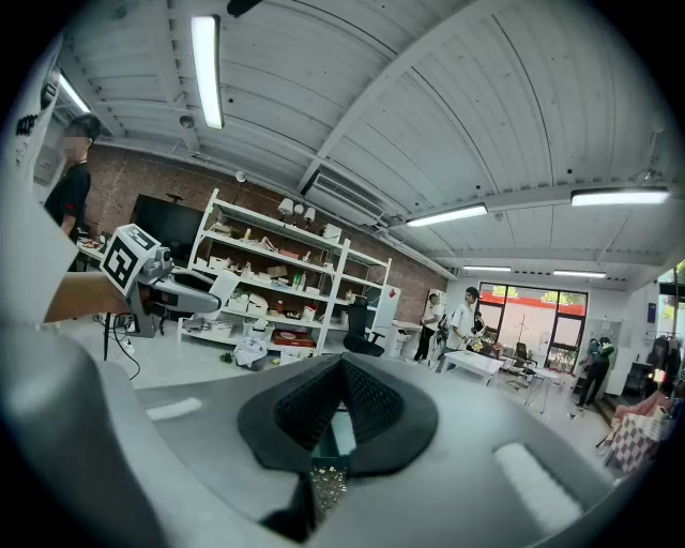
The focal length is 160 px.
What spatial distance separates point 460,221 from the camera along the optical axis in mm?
2402

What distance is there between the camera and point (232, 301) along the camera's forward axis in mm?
1758

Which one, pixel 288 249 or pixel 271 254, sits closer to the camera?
pixel 271 254

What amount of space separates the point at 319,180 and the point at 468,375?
126.86 inches

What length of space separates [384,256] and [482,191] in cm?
238.1

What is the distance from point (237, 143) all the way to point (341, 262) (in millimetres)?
2485

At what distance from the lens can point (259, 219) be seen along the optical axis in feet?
6.51

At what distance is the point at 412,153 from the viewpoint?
1.49 metres

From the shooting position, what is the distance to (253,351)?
1609mm

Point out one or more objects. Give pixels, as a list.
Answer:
- teal box (340, 434)

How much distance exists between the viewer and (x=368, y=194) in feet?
8.44

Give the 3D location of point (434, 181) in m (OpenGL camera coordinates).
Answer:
(1.201, 1.222, -1.798)

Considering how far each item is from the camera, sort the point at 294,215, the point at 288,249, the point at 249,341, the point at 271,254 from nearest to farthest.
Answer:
the point at 249,341
the point at 271,254
the point at 294,215
the point at 288,249

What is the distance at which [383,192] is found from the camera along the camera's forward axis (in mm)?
2401

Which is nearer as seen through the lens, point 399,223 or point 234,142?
point 234,142

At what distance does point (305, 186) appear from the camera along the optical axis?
2.58 metres

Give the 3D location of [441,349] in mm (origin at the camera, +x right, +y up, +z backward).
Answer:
(1519, -1166, -2135)

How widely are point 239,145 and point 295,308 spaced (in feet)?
9.28
